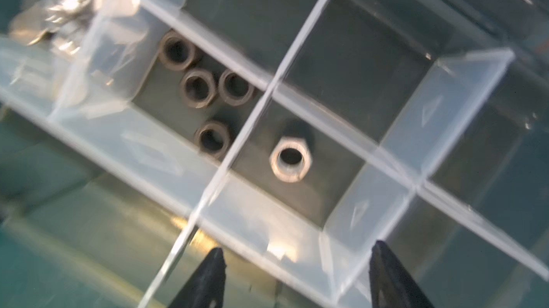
How far should the hand move laterally to line up with the black nut at column 179, row 53?
64 millimetres to the left, roughly.

How far ahead of your fingertips is the silver nut at column 290, row 160, counting only the way the gripper faces?
71 millimetres more.

In the eye-in-hand camera, how far vertically is the black nut at column 179, row 53 from the gripper's approach line?
That's 52 millimetres up, gripper frame.

What is the projected distance from the fingertips to the black nut at column 179, row 53 along the approach direction?
93 millimetres.

